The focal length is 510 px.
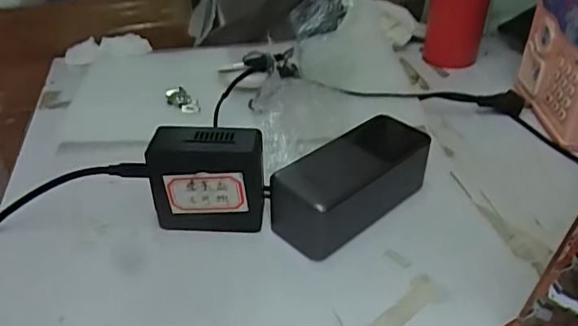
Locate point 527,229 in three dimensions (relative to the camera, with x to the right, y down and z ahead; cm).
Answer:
(18.4, 5.1, 39.6)

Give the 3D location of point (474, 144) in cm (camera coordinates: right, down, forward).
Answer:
(17.9, -1.8, 49.7)

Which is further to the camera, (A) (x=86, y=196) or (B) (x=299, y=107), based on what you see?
(B) (x=299, y=107)

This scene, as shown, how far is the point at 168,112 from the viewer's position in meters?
0.561

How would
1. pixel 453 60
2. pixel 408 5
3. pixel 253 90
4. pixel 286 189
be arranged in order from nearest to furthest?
pixel 286 189 → pixel 253 90 → pixel 453 60 → pixel 408 5

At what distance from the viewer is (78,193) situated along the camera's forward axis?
381 millimetres

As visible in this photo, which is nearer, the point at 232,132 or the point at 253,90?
the point at 232,132

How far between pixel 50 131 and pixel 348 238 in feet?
1.155

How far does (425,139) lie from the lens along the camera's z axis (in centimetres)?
41.0

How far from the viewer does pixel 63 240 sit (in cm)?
38.0

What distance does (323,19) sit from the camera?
2.215 ft

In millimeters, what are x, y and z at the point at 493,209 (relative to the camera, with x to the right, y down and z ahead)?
(165, 38, 413)

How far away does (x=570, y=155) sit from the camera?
1.593ft

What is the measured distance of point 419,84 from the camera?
596 mm

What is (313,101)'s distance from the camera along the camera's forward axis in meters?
0.482

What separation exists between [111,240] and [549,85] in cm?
42.4

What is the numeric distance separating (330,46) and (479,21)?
18.2cm

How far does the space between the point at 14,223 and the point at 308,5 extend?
0.444m

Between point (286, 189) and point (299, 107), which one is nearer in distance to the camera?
point (286, 189)

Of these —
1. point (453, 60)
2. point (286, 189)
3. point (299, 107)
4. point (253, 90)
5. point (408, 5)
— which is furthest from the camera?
point (408, 5)

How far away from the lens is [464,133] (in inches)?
20.25

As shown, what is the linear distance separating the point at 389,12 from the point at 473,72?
134 mm

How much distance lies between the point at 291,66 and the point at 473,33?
9.31 inches
